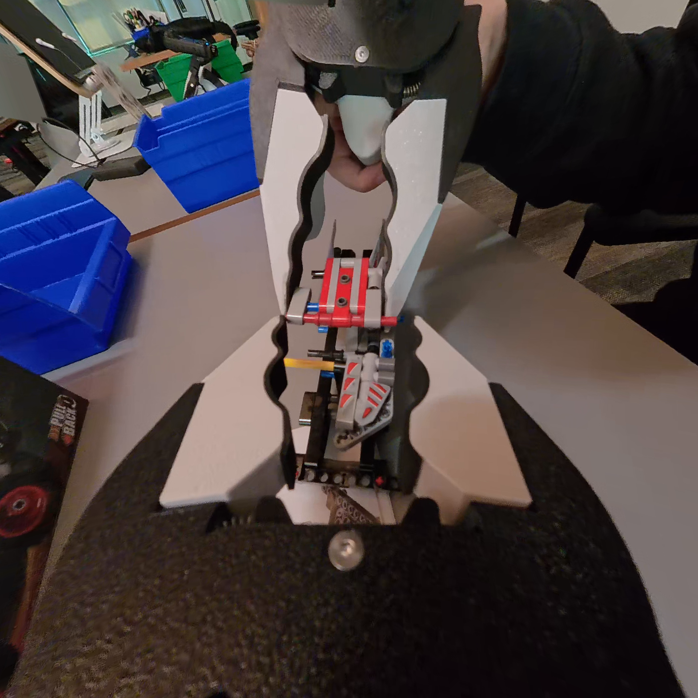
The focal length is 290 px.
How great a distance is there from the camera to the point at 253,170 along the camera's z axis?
18.15 inches

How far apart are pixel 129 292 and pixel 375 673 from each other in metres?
0.45

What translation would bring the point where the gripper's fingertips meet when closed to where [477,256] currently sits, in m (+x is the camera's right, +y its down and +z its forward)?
(0.125, -0.076, 0.131)

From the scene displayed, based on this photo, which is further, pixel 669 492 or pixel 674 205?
pixel 674 205

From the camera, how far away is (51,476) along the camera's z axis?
212 mm

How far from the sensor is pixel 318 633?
41mm

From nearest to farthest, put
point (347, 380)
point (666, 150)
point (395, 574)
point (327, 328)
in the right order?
point (395, 574), point (347, 380), point (327, 328), point (666, 150)

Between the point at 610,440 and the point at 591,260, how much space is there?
4.754 feet

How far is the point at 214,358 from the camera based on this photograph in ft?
0.89

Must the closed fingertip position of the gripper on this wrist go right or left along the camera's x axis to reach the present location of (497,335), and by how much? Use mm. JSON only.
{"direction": "right", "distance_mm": 115}

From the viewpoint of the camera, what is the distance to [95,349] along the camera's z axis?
0.987 ft

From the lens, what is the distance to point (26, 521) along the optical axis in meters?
0.19

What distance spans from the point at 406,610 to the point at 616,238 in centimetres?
42.9

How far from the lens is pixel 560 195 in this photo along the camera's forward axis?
0.25 metres

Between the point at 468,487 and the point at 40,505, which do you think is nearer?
the point at 468,487

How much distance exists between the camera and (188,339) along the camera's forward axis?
0.29 metres

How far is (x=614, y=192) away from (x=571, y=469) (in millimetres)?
298

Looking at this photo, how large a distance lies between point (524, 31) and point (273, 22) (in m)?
0.14

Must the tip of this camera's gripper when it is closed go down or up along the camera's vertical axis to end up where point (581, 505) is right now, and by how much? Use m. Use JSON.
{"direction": "down", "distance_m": 0.047}

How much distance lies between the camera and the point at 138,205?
1.775 feet

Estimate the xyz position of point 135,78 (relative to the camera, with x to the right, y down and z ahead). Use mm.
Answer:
(-3249, -4105, 4447)

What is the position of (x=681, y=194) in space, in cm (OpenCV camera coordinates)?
(28.0, -13.0, 24.7)

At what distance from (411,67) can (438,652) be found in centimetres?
17.6

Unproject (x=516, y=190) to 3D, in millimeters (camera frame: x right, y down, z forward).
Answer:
(146, -139, 257)

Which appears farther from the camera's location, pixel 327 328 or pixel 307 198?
pixel 327 328

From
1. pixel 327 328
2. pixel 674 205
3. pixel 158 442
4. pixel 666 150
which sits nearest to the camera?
pixel 158 442

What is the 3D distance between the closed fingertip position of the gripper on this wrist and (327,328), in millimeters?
34
